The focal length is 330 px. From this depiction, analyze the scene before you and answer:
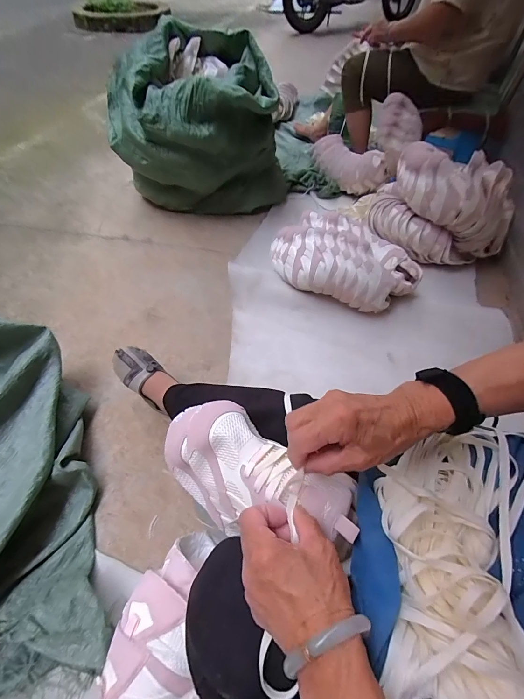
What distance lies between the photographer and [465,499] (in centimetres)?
32.2

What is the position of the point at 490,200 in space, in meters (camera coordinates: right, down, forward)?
(0.684, -0.448, 0.994)

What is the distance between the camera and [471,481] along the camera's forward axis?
34.3 cm

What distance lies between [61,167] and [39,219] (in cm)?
43.5

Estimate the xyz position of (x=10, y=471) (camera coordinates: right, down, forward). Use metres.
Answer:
(-0.458, 0.223, 0.589)

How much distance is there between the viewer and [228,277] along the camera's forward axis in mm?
1056

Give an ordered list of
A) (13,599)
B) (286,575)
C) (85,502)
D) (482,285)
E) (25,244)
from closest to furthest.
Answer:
1. (286,575)
2. (13,599)
3. (85,502)
4. (482,285)
5. (25,244)

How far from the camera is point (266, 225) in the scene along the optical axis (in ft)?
4.266

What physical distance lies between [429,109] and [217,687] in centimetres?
177.7

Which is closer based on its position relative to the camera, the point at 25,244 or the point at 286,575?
the point at 286,575

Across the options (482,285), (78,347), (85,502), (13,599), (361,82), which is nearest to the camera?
(13,599)

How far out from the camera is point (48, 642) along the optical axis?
1.514 ft

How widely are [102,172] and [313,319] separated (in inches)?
53.43

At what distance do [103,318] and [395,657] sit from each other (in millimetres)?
991

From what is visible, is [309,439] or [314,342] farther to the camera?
[314,342]

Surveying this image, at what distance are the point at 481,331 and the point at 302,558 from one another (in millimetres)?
912

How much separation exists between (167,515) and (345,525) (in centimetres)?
45.5

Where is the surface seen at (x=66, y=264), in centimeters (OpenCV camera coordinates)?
(-70.7, -30.8, 117.0)

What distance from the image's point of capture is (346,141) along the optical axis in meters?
1.559

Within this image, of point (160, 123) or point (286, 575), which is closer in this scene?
point (286, 575)

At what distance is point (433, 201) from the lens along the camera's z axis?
100.7 centimetres

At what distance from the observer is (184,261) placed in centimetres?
114.2

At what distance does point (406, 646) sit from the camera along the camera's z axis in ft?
0.859
